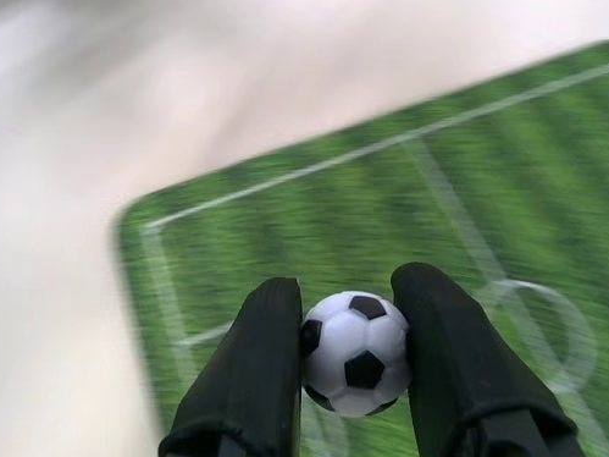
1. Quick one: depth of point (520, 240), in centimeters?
Depth: 16.6 cm.
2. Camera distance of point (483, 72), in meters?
0.207 m or so.
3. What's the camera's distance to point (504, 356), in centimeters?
It's 6.5 cm away.
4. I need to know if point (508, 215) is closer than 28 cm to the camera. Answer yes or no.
Yes.
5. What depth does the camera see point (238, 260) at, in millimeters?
That's 170 mm.
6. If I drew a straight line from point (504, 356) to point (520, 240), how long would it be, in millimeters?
Around 113 mm.
